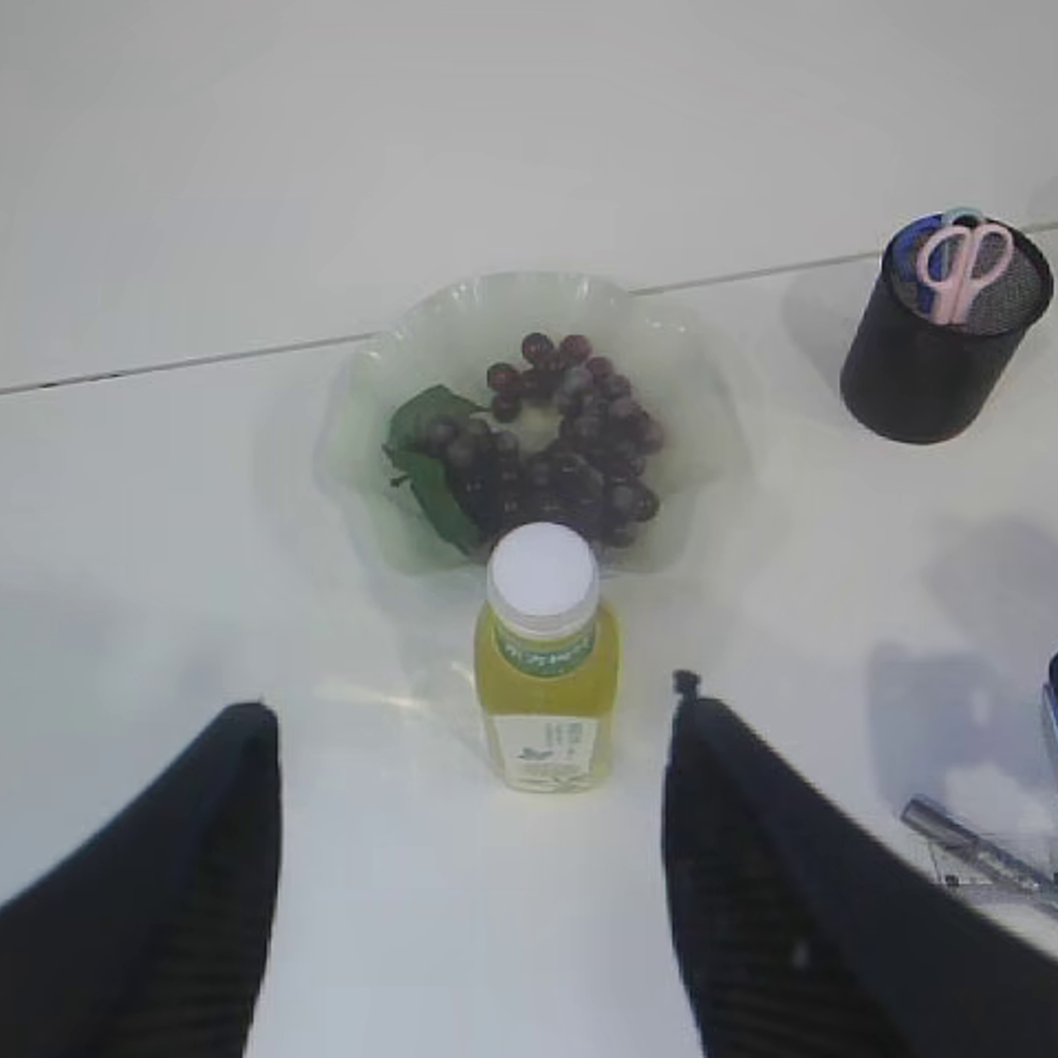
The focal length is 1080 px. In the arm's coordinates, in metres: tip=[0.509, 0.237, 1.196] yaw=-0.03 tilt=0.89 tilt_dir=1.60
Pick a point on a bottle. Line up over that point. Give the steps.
Bottle: at (545, 664)
Spot straight below the gripper: (525, 1039)
Gap right in the image ≈ 0.012 m
Gap up in the image ≈ 0.118 m
Image right, in the arm's axes = (cos(yaw), sin(yaw)) = (cos(-0.03), sin(-0.03)) = (1.000, -0.030)
Image up, in the arm's axes = (-sin(yaw), cos(yaw)) = (0.030, 1.000)
Move = gap right × image right + gap up × image up = 0.012 × (1.000, -0.030) + 0.118 × (0.030, 1.000) = (0.016, 0.118) m
Goal = tip + move = (0.509, 0.237) + (0.016, 0.118) = (0.525, 0.355) m
Length of the move = √(0.016² + 0.118²) = 0.119 m
Already lined up (within 0.02 m)? 0.119 ≥ 0.02, so no
